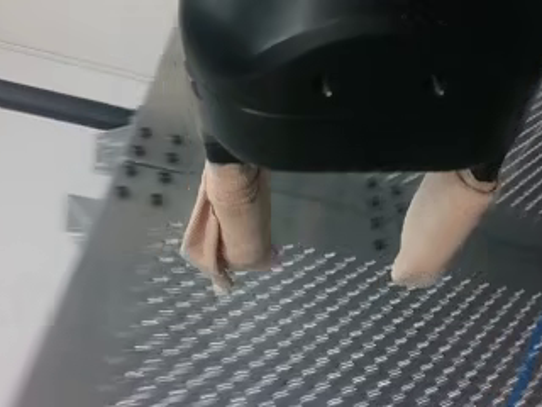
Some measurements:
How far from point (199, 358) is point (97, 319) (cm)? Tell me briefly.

Point (97, 319) and point (199, 358) are 7.7 cm apart.

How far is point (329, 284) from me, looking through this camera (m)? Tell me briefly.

In this image, the depth of point (329, 284) is roughly 0.453 m.

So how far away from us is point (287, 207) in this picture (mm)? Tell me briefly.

The distance between the lens and point (287, 207) is 512 mm.

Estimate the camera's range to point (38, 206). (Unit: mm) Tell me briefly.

Point (38, 206) is at a depth of 465 mm.

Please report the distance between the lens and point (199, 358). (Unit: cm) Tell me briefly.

Point (199, 358) lies at roughly 36.9 cm from the camera.

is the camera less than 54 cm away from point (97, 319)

Yes

